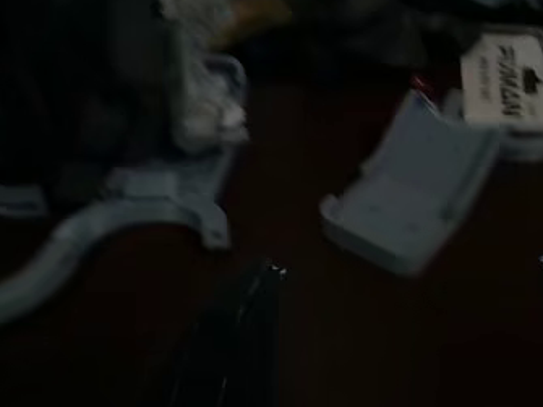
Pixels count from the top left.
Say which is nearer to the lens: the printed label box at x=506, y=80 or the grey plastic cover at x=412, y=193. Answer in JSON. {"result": "grey plastic cover"}
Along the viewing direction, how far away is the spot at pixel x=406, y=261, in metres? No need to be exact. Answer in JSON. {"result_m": 0.25}
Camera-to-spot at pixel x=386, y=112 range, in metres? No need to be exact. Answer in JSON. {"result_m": 0.34}
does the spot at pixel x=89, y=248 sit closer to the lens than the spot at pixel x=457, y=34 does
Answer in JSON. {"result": true}
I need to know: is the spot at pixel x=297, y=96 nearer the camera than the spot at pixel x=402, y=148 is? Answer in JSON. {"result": false}
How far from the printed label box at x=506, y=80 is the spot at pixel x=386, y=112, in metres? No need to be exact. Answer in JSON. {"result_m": 0.07}
